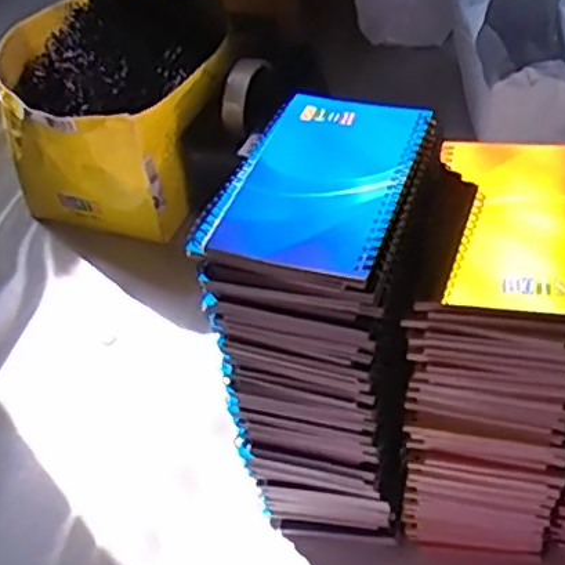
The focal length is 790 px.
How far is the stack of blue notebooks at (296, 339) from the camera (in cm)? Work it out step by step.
Edges: (320, 95), (275, 524)
Real size ≈ 27.0 cm
Apparent size = √((320 − 275)² + (524 − 95)²) = 431 px
Depth = focal length × real size / apparent size = 790 × 27.0 / 431 = 49.5 cm
